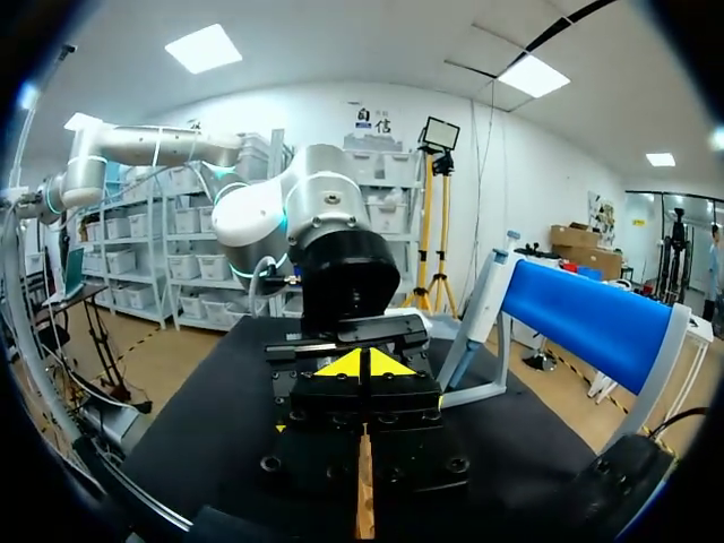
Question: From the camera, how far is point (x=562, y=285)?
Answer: 0.180 m

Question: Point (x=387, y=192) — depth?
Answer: 2.133 m

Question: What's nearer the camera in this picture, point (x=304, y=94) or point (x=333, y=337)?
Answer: Point (x=333, y=337)

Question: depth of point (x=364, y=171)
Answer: 1.748 m

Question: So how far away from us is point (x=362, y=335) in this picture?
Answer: 0.178 m

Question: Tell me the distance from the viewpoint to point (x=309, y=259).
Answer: 0.146 m

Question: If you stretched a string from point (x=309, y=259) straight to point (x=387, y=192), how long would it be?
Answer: 2.104 m

